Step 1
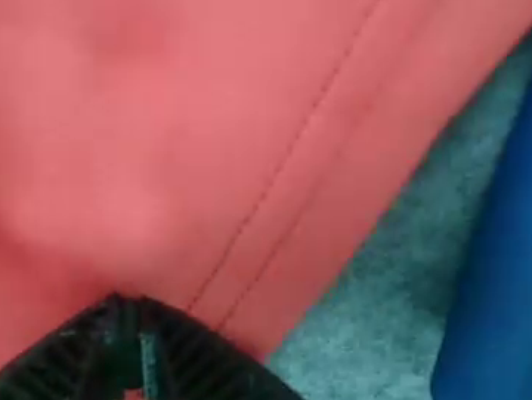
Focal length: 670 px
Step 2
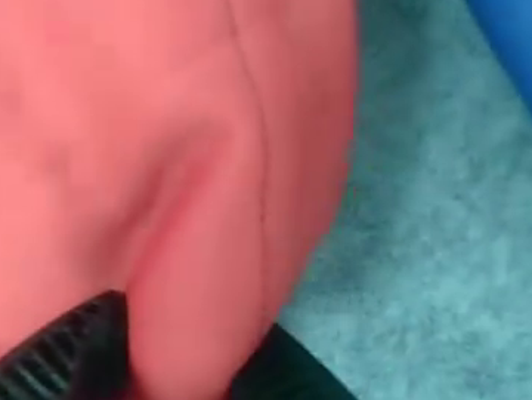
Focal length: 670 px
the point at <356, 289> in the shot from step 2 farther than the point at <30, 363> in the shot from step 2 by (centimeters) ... 2.2
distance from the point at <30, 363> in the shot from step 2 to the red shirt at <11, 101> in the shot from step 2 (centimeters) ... 4.4
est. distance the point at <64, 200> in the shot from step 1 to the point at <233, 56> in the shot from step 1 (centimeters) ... 3.9
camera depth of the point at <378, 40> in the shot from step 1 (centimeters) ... 10.5
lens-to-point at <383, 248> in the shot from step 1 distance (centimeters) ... 12.7
